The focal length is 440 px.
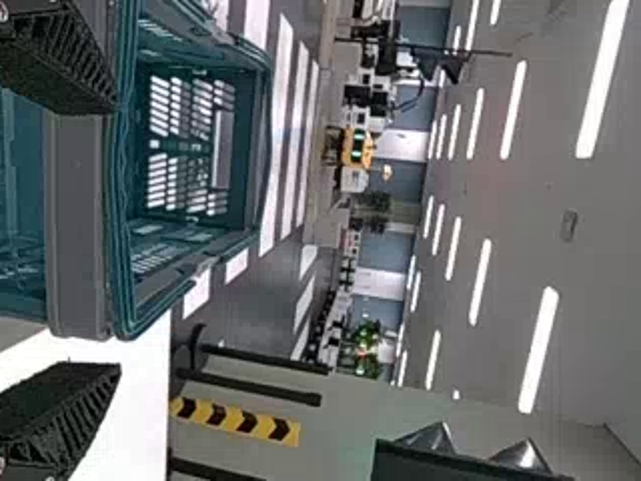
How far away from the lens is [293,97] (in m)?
4.731

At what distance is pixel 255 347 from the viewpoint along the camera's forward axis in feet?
15.131

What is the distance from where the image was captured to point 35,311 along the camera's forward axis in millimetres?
230

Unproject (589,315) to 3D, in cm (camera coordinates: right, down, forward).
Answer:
(197.4, 55.5, 336.6)

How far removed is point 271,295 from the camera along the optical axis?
5.006 meters

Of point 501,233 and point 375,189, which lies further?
point 375,189

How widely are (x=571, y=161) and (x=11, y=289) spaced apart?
4.580 m

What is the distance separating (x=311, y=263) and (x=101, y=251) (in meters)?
7.788

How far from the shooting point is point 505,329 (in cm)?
505.9

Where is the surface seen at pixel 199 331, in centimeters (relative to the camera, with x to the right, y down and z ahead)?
(-81.7, 61.3, 286.0)

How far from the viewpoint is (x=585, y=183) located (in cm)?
374.8

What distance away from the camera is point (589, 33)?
4125 millimetres

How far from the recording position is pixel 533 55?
18.202ft

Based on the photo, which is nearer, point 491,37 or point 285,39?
point 285,39

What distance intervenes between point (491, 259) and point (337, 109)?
3845mm

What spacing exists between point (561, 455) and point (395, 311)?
917.1cm

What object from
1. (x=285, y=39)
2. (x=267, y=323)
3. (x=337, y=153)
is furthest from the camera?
(x=337, y=153)

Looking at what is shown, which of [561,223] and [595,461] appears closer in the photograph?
[595,461]

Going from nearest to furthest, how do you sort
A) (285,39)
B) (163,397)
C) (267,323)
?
(163,397) < (285,39) < (267,323)

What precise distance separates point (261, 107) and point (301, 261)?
21.228 ft

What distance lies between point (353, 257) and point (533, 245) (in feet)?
25.156

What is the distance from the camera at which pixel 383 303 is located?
38.682 ft

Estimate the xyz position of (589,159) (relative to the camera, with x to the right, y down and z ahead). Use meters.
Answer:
(2.194, -0.666, 3.736)
